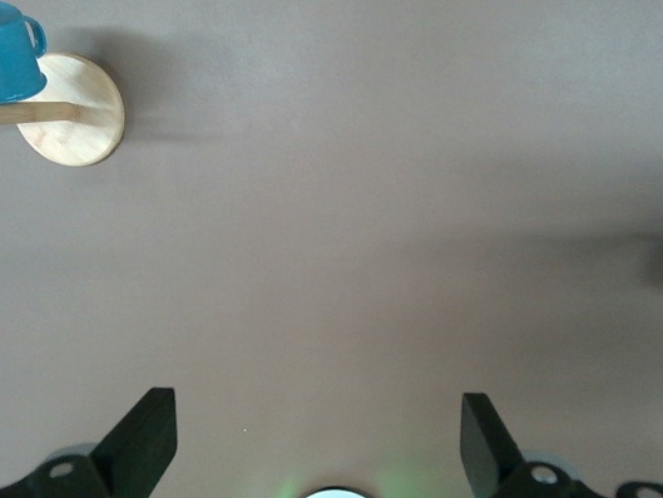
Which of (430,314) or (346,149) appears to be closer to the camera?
(346,149)

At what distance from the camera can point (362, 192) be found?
1.965 ft

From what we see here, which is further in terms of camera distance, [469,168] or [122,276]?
[122,276]

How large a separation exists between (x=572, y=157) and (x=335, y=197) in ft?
0.953

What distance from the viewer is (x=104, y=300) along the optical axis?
2.181ft

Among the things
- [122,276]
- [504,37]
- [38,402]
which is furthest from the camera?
[38,402]

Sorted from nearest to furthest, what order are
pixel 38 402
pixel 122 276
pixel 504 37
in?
pixel 504 37 → pixel 122 276 → pixel 38 402

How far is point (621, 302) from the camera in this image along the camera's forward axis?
617mm

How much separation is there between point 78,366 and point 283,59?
508 mm

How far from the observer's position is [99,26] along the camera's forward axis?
564 millimetres

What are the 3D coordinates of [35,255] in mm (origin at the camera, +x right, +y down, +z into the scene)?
(-390, 8, 653)

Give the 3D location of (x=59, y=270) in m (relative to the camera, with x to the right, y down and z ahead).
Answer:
(-0.361, 0.028, 0.656)

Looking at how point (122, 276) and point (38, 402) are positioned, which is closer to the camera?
point (122, 276)

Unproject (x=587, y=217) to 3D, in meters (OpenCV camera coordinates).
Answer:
(0.318, -0.039, 0.588)

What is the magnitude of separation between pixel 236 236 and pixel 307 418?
280mm

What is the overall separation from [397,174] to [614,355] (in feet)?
1.257

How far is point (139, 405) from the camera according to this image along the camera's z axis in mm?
141

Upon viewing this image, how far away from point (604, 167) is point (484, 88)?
6.96 inches

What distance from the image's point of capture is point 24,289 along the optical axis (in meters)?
0.668

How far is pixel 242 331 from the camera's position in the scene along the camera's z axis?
2.180 ft

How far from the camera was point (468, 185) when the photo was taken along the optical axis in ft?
1.926

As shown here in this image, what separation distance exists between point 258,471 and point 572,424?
456mm

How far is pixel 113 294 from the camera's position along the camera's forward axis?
66.1 cm
